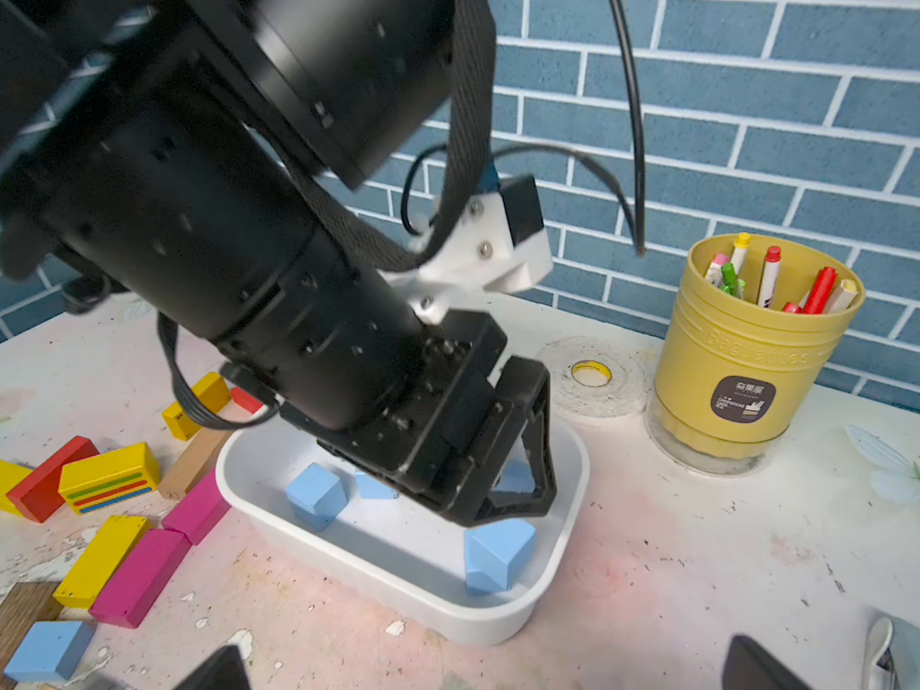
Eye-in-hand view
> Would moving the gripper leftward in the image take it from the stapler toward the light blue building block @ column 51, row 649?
Yes.
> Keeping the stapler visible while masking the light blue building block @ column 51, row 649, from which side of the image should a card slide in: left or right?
Left.
